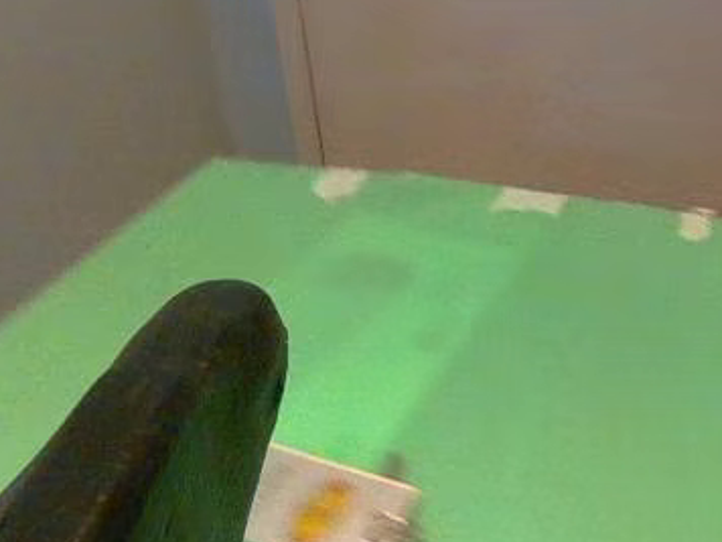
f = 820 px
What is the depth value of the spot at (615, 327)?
43.9 cm.

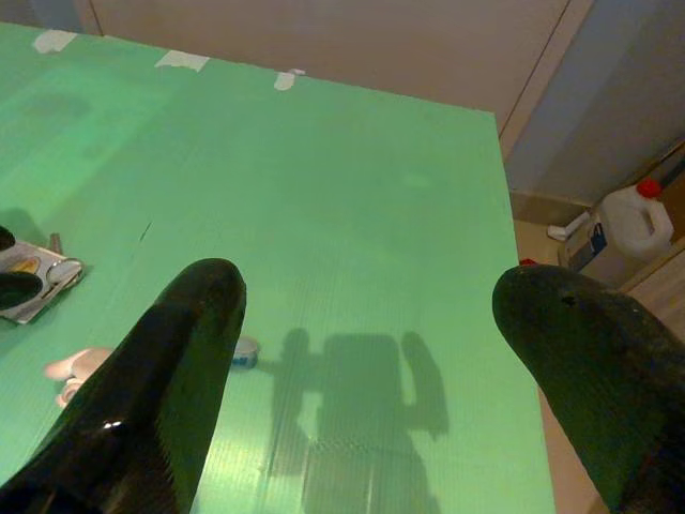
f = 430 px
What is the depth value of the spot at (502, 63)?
78.6 cm.

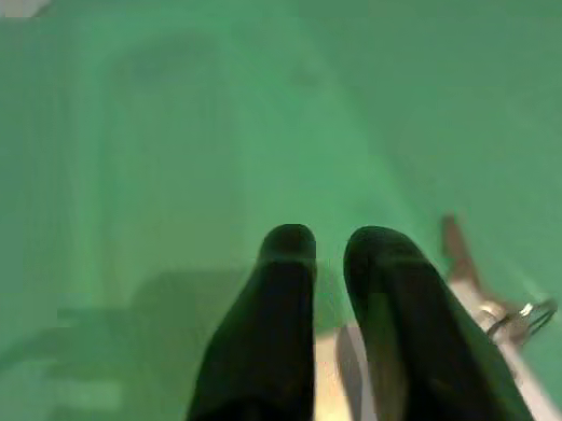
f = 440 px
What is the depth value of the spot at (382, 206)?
15.4 cm.

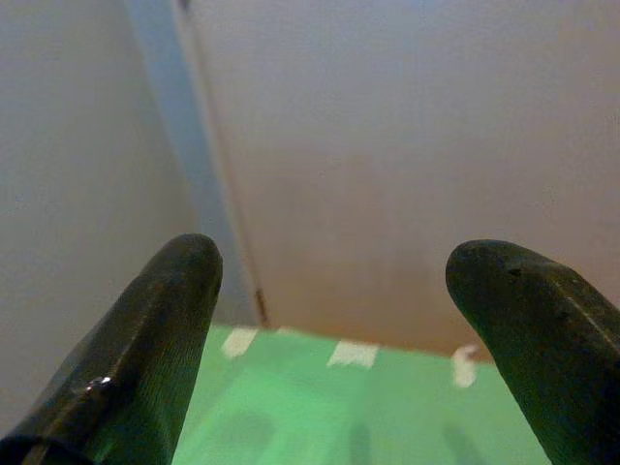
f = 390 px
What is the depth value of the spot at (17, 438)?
5.1 cm.

